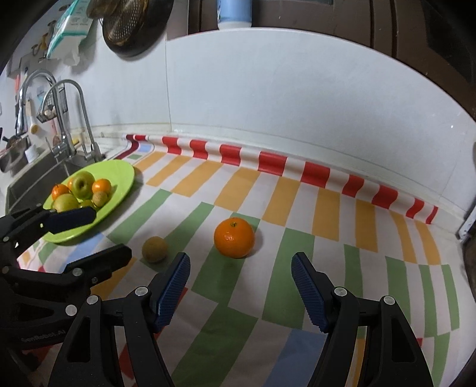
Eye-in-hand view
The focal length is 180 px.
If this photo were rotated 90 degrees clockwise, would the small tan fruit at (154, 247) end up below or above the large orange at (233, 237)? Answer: above
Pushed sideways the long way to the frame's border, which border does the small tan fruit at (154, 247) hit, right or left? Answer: right
